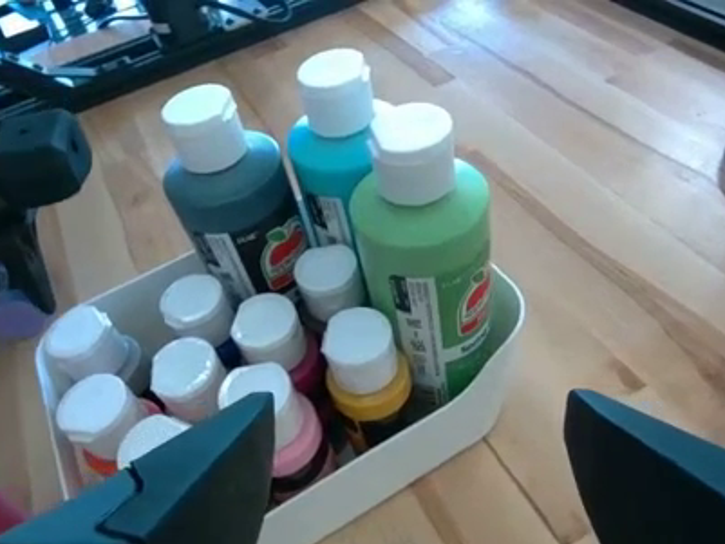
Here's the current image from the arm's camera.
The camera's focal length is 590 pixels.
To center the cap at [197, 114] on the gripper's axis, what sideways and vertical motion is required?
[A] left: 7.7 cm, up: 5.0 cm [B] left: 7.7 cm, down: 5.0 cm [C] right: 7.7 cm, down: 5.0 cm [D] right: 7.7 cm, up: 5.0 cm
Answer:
[A] left: 7.7 cm, up: 5.0 cm
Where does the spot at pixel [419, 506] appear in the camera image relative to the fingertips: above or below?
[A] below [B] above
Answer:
[A] below
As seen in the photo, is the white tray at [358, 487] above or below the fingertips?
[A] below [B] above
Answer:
[A] below
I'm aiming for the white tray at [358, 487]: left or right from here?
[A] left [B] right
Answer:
[A] left
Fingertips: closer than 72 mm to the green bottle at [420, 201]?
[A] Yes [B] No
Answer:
[B] No
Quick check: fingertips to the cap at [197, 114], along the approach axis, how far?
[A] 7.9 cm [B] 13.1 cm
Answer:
[B] 13.1 cm
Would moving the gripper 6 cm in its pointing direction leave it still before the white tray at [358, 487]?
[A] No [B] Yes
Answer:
[B] Yes
